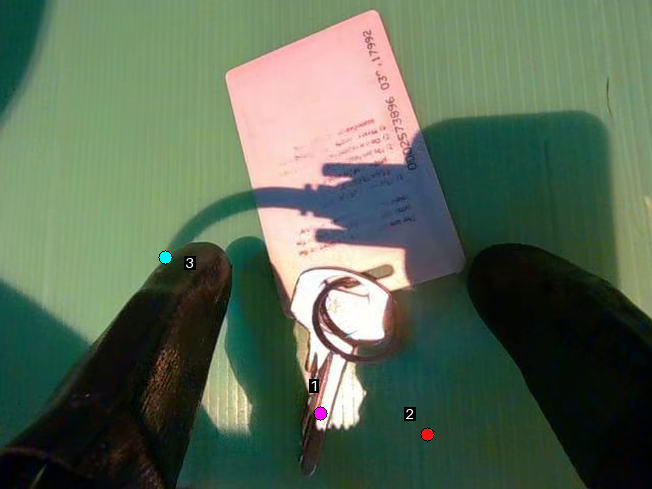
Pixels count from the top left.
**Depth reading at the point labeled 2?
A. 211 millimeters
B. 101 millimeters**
B. 101 millimeters

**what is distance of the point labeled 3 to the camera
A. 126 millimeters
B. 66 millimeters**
A. 126 millimeters

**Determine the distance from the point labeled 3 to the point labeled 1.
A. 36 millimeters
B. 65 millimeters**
B. 65 millimeters

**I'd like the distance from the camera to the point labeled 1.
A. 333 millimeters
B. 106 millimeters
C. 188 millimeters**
B. 106 millimeters

